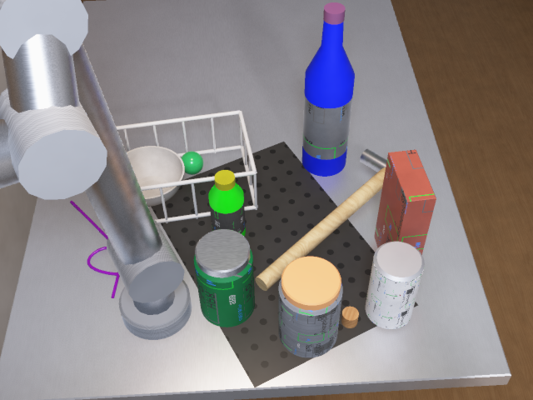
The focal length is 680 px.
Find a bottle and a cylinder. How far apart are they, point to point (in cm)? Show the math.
Bottle: pixel (328, 99), depth: about 102.9 cm
Cylinder: pixel (350, 317), depth: about 94.3 cm
Difference in the image plane: about 31.5 cm
Depth difference = 102.9 - 94.3 = 8.6 cm
Straight-line distance = sqrt(difference in the image plane^2 + depth difference^2) = sqrt(31.5^2 + 8.6^2) = 32.7 cm
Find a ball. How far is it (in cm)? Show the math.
Location: (192, 162)
Edge pixels: (190, 151), (195, 173)
Span in pixels = sqrt((195 - 190)^2 + (173 - 151)^2) = 23 px
True span: about 3.8 cm
Distance = focal length * true span / span in pixels = 680 * 3.8 / 23 = 112.3 cm
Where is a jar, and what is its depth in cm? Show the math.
Location: (225, 277)
Edge pixels: (196, 279), (253, 276)
Span in pixels = sqrt((253 - 196)^2 + (279 - 276)^2) = 57 px
True span: about 7.5 cm
Distance = focal length * true span / span in pixels = 680 * 7.5 / 57 = 89.5 cm
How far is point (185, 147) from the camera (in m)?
1.172
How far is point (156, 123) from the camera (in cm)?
112.0
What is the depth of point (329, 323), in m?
0.867
